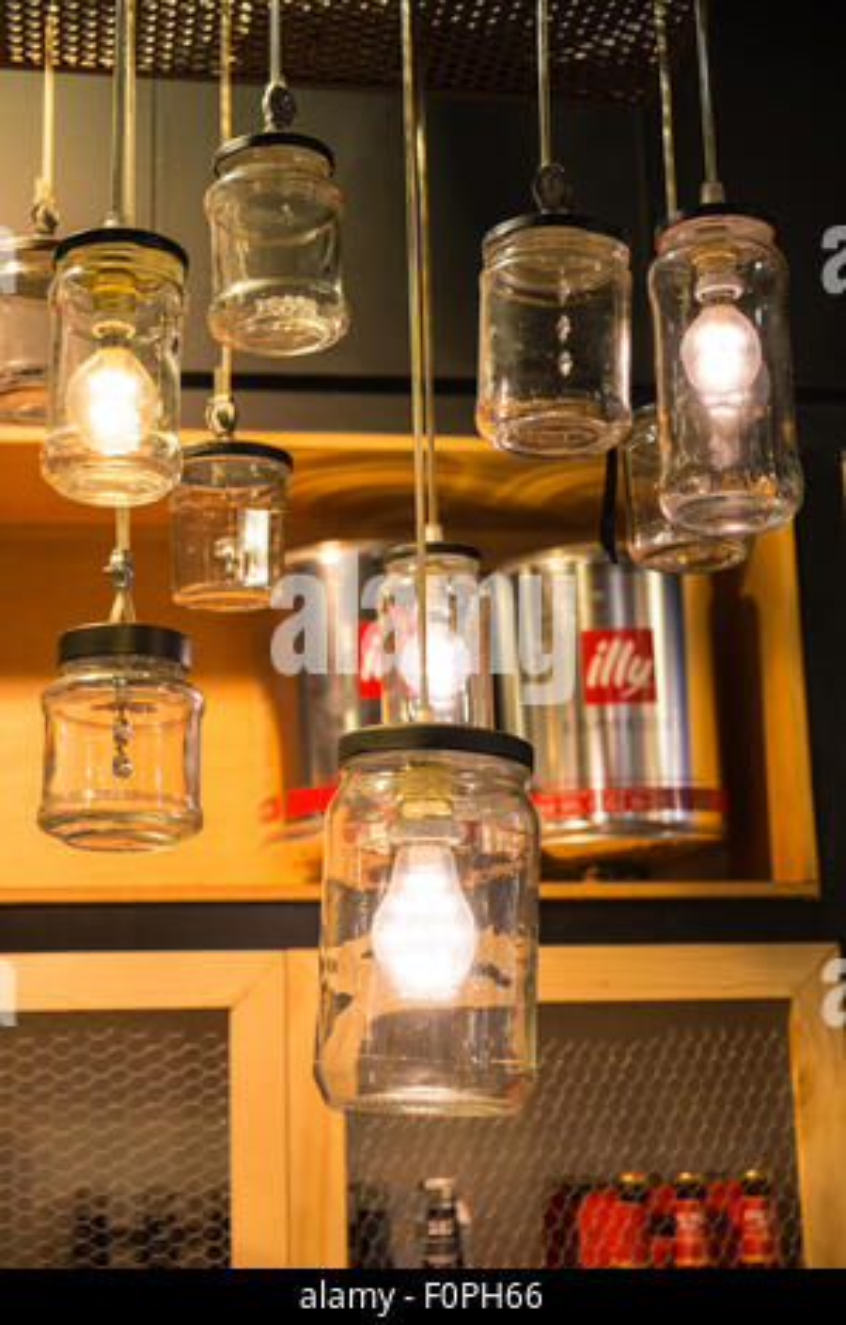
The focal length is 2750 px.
1. Let me know the depth of the glass mason jar @ 430,923. Report lengths in cm. Round it. Format: JSON
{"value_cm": 153}
2. What's the distance from my viewpoint to the red bottle @ 757,1222? Report lengths in cm. Round it. Format: JSON
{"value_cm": 236}
3. Camera-to-metal canister @ 610,697 range? Report lengths in cm. Round it. Format: JSON
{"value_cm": 246}
4. Estimate, in the real 3D scene, the distance from the red bottle @ 757,1222 to the glass mason jar @ 430,923. Report lengths in cm. Round it. Format: JSON
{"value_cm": 94}
5. For this image, determine the depth of the jar lid @ 435,742. Report lengths in cm. Round it. Format: JSON
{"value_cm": 154}
6. Say the depth of the surface at 509,69. Report lengths in cm. Round it. Format: JSON
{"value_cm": 264}
